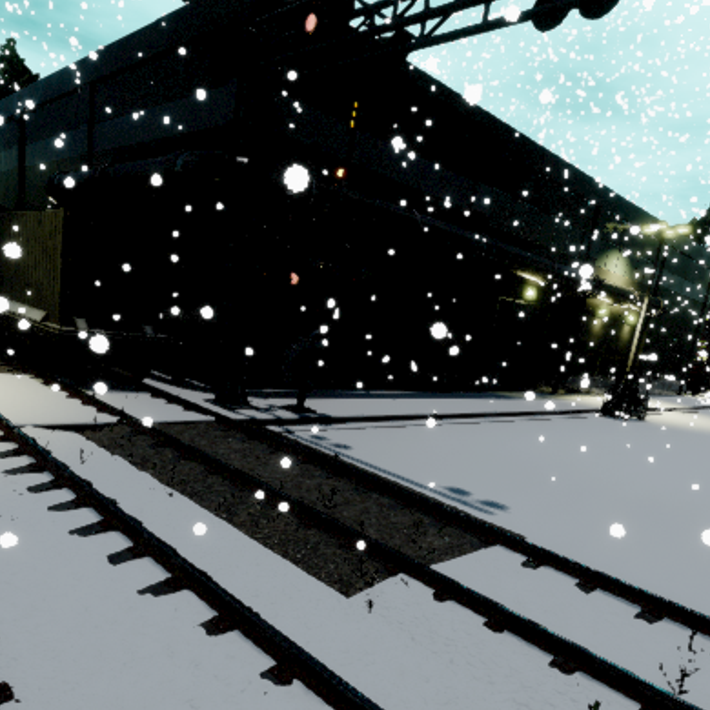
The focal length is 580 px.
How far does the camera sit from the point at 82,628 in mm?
4535

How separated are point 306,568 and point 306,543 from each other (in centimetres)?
61

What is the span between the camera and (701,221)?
185 ft

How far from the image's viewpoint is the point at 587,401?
103ft

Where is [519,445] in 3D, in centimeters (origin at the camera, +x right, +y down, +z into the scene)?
(483, 278, 1710)

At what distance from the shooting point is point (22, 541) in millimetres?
5914

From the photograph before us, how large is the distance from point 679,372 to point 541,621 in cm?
4843

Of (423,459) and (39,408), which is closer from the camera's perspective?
(39,408)

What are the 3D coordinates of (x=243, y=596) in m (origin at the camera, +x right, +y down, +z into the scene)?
(-1.11, 2.40, 5.42)

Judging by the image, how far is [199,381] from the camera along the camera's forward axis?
18.2 metres

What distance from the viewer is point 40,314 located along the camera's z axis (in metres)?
14.6

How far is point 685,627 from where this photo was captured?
6383mm

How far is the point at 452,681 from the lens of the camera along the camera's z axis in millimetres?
4701

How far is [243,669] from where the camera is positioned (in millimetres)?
4321

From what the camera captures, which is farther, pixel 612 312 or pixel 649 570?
pixel 612 312

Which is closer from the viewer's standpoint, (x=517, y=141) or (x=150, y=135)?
(x=150, y=135)

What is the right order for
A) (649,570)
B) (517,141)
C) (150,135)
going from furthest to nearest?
(517,141)
(150,135)
(649,570)

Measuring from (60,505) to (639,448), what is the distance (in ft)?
61.0

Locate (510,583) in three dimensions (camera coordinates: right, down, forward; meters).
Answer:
(1.93, 2.86, 6.93)

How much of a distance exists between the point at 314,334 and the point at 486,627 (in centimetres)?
1041

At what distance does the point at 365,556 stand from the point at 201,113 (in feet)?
52.3

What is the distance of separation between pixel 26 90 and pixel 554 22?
27974 mm

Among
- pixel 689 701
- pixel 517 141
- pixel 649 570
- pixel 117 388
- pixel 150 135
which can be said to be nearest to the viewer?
pixel 689 701
